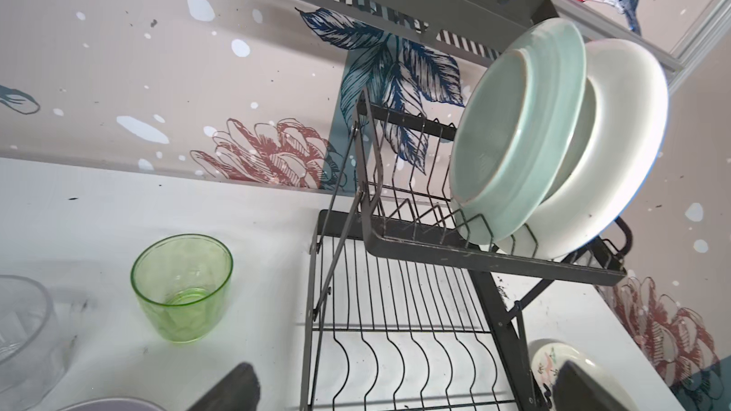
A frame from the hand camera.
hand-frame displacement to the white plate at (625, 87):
161 millimeters to the right, then 56 millimeters up, then 166 millimeters forward
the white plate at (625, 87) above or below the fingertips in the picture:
above
